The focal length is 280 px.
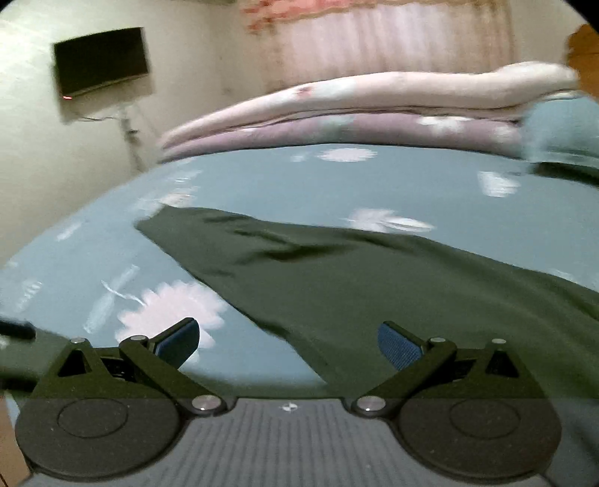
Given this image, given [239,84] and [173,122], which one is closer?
[173,122]

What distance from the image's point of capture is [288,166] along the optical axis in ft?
2.24

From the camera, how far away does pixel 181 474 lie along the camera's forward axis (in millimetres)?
34

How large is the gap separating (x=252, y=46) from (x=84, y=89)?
5.572ft

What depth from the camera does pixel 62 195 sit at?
1.29 meters

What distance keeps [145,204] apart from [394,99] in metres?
0.76

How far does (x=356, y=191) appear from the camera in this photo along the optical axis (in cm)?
47.1

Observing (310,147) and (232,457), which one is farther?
(310,147)

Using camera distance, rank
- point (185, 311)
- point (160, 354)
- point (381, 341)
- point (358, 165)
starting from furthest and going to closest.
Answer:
point (358, 165)
point (185, 311)
point (381, 341)
point (160, 354)

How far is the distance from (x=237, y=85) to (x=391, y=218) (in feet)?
8.96

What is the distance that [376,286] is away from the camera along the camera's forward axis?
10.33 inches

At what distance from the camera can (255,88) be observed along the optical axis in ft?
8.02

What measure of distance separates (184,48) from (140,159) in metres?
1.09

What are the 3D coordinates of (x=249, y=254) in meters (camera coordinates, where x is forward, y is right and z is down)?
(0.354, -0.053, -0.005)

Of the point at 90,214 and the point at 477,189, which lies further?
the point at 90,214

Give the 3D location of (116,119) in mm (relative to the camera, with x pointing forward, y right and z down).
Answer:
(1509, -1228, -973)

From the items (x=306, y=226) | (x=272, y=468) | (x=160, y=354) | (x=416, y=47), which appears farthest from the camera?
(x=416, y=47)

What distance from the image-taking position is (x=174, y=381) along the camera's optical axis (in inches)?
2.56

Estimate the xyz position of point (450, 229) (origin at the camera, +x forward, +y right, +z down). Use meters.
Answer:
(0.321, 0.207, -0.037)

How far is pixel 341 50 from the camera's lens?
1835 mm

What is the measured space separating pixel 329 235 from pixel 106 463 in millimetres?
336

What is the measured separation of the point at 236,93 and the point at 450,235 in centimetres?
277.1

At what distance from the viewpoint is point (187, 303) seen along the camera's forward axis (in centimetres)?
30.4
